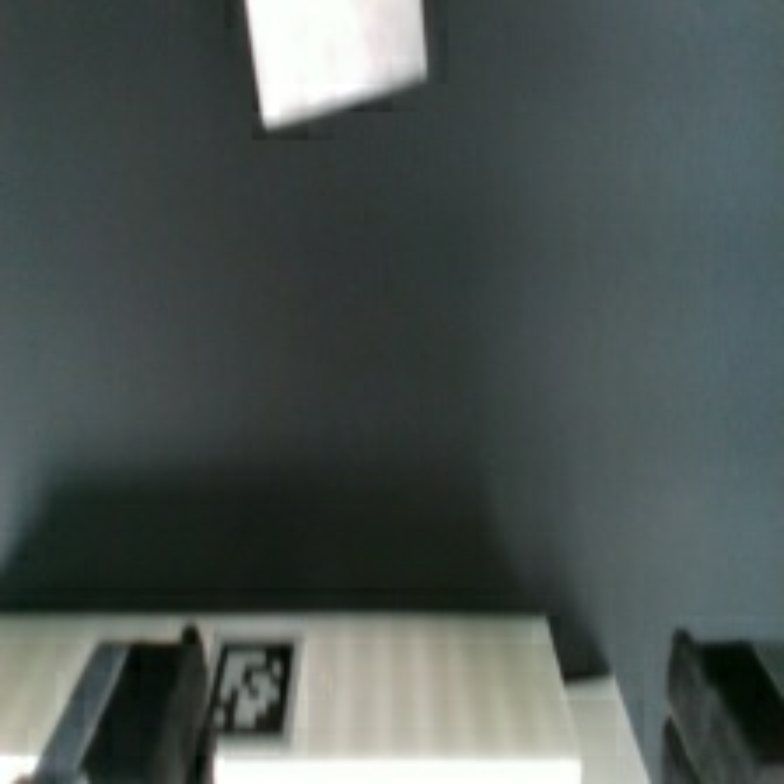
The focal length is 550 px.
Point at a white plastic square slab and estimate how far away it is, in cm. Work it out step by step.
Position in the image: (313, 57)
Edges: (257, 65), (424, 42)
Apparent size = √((424 - 257)² + (65 - 42)²) = 169 px
Real size ≈ 3.0 cm
Depth = focal length · real size / apparent size = 550 · 3.0 / 169 = 9.8 cm
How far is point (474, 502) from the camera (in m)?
0.152
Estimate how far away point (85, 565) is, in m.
0.152
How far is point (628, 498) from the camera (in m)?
0.153
